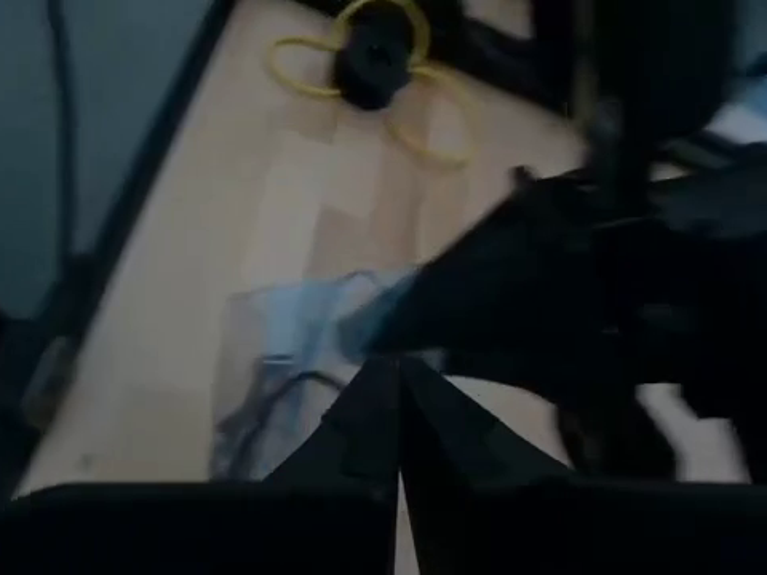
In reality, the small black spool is 6.0 cm wide.
